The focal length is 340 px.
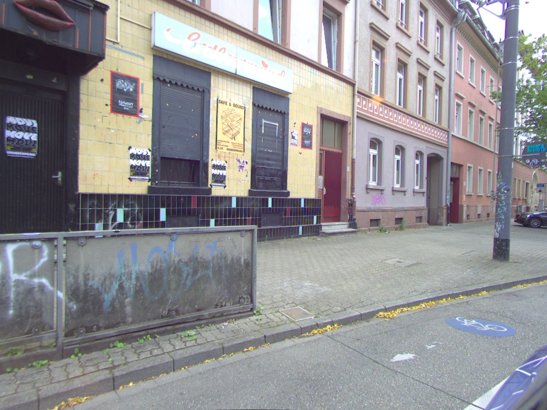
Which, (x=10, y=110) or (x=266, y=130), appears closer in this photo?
(x=10, y=110)

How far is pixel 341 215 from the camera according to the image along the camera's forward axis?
12.1 meters

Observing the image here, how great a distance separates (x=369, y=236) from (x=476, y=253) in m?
2.89

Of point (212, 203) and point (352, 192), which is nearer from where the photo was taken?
point (212, 203)

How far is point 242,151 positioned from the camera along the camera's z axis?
27.5ft

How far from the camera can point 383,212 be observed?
13.7 m

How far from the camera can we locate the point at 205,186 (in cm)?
763

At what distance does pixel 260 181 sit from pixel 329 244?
241cm

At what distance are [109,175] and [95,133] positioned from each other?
2.49ft

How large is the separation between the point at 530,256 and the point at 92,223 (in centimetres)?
1035

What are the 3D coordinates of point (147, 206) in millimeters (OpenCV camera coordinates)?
(-2467, 23, 6531)

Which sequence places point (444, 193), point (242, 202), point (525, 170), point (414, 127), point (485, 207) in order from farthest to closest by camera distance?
1. point (525, 170)
2. point (485, 207)
3. point (444, 193)
4. point (414, 127)
5. point (242, 202)

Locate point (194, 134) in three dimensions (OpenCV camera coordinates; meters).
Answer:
(-1.75, -1.50, 7.41)

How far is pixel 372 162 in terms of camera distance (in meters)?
13.5

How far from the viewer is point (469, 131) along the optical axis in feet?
71.1

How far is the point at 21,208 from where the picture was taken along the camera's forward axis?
17.2 feet

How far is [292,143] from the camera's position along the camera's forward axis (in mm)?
9721

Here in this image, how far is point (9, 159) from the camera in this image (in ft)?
16.7

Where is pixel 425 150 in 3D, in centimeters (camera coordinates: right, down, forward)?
(731, -256, 1681)

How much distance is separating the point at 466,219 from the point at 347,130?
14.0 meters

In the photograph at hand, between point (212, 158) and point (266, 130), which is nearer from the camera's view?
point (212, 158)

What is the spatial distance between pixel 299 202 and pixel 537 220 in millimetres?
18991

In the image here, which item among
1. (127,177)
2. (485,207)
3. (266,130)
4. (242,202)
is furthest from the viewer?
(485,207)
